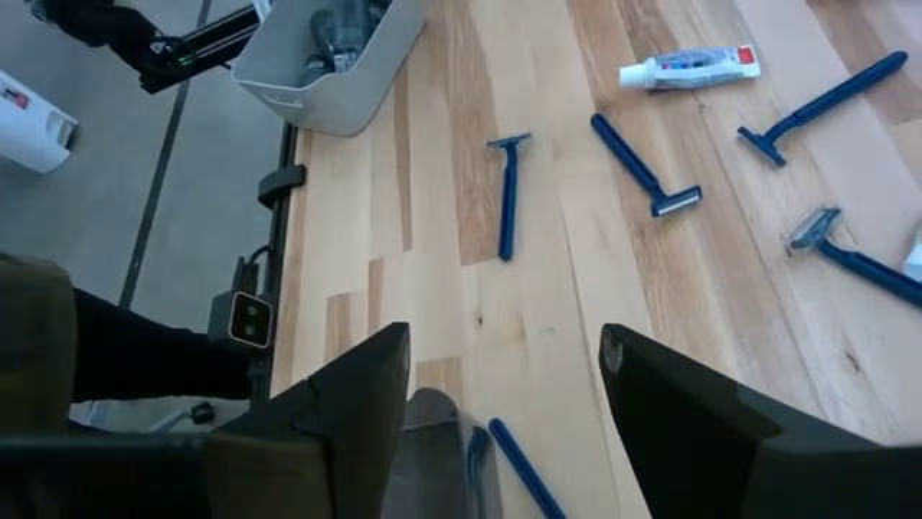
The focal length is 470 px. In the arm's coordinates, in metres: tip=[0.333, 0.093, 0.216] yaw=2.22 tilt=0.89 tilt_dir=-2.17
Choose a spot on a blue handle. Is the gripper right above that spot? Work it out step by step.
Blue handle: at (862, 265)
Where the gripper would land: (606, 441)
Gap right in the picture: about 0.164 m
Gap up in the picture: about 0.092 m
Picture right, in the arm's axes = (cos(yaw), sin(yaw)) = (cos(2.22), sin(2.22)) = (-0.605, 0.797)
Picture up, in the arm's axes = (-sin(yaw), cos(yaw)) = (-0.797, -0.605)
Move = gap right * picture right + gap up * picture up = 0.164 * (-0.605, 0.797) + 0.092 * (-0.797, -0.605) = (-0.173, 0.075) m
Target = tip + move = (0.333, 0.093) + (-0.173, 0.075) = (0.160, 0.168) m
Distance to move = sqrt((-0.173)^2 + 0.075^2) = 0.189 m
Lined up (within 0.02 m)? 0.189 >= 0.02, so no
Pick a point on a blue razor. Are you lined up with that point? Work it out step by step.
Blue razor: at (667, 203)
Where the gripper would land: (606, 441)
Gap right in the picture: about 0.065 m
Gap up in the picture: about 0.155 m
Picture right, in the arm's axes = (cos(yaw), sin(yaw)) = (cos(2.22), sin(2.22)) = (-0.605, 0.797)
Picture up, in the arm's axes = (-sin(yaw), cos(yaw)) = (-0.797, -0.605)
Move = gap right * picture right + gap up * picture up = 0.065 * (-0.605, 0.797) + 0.155 * (-0.797, -0.605) = (-0.163, -0.042) m
Target = tip + move = (0.333, 0.093) + (-0.163, -0.042) = (0.170, 0.051) m
Distance to move = sqrt((-0.163)^2 + (-0.042)^2) = 0.168 m
Lined up (within 0.02 m)? 0.168 >= 0.02, so no
